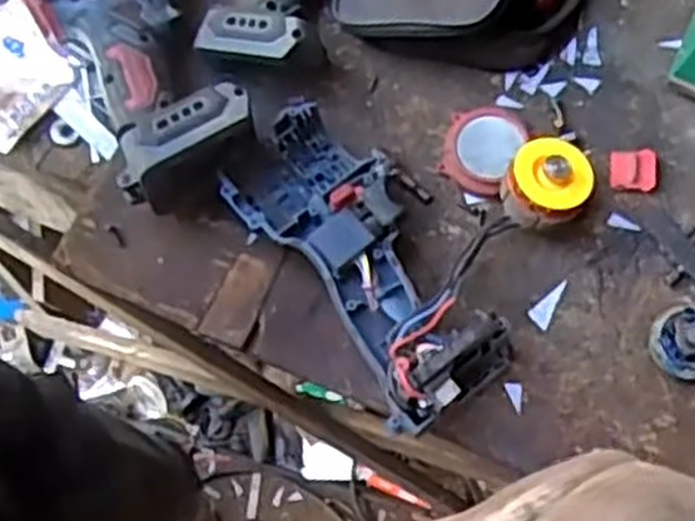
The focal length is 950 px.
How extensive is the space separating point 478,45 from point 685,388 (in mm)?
235

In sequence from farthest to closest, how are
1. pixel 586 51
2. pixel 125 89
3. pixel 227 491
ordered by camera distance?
pixel 227 491, pixel 586 51, pixel 125 89

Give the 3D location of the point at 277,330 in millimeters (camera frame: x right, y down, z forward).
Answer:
(-40, 39, 536)

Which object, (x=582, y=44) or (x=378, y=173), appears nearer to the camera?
(x=378, y=173)

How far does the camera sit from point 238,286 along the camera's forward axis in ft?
1.780

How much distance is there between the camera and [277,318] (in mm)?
538

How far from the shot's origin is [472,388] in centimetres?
52.2

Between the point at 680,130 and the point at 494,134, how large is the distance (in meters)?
0.118

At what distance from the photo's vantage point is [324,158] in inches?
21.73

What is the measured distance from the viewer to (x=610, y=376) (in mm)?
531

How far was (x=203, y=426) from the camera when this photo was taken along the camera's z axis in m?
1.379

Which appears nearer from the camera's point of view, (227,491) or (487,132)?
(487,132)

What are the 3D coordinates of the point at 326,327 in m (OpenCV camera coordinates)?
(-0.012, 0.038, 0.535)

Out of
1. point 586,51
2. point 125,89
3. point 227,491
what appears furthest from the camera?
point 227,491

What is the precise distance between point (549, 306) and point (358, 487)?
0.880 metres

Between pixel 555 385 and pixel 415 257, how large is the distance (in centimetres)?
10.8

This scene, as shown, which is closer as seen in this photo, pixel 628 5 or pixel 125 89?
pixel 125 89

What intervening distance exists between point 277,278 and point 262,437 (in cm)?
87.4

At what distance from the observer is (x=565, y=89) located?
578mm

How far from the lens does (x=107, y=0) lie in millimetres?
541

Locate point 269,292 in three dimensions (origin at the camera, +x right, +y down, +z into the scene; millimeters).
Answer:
(-44, 18, 542)

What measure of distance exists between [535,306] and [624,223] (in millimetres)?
75

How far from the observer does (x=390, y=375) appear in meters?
0.493
